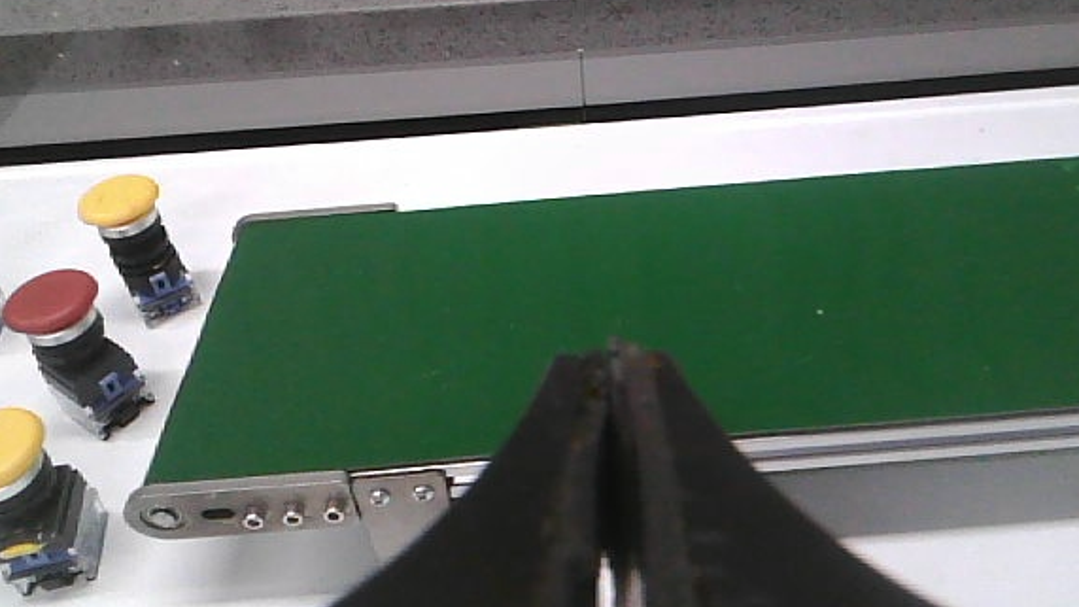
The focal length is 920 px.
Operator: How far does the red-capped button near (53,301) lie from the point of view of this shot?
A: 25.3 cm
B: 40.5 cm
Robot: B: 40.5 cm
Operator: What would you say the width of the yellow button near (112,205) is?
A: 3.5 cm
B: 6.5 cm
C: 12.1 cm
Robot: A: 3.5 cm
Operator: what is distance of the yellow button near (112,205) to the camera
A: 172.0 cm
B: 46.1 cm
C: 110.9 cm
D: 71.5 cm
Robot: B: 46.1 cm
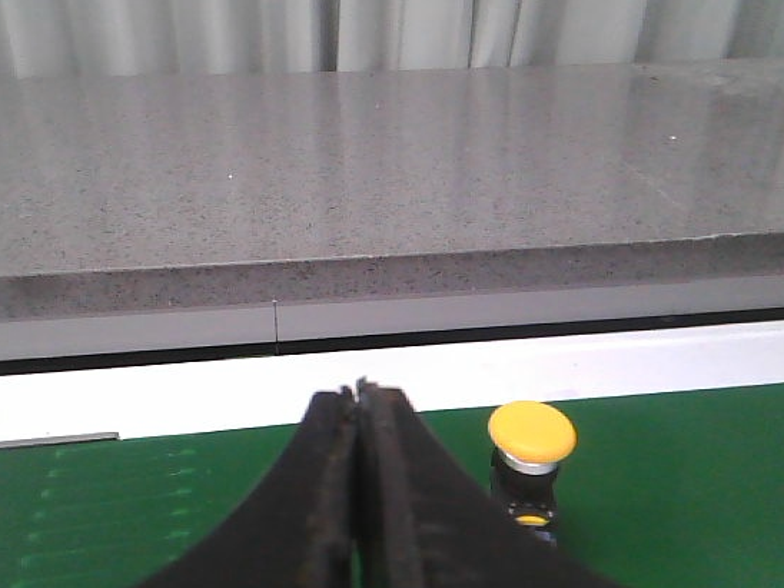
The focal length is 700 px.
Operator: How far does the yellow-capped button near (531,431) lie from the point of view of this shot?
A: 33.3 cm
B: 15.3 cm
Robot: A: 33.3 cm
Operator: What would you say the width of the yellow-capped button near (531,431) is?
A: 6.2 cm
B: 2.5 cm
C: 4.0 cm
Robot: C: 4.0 cm
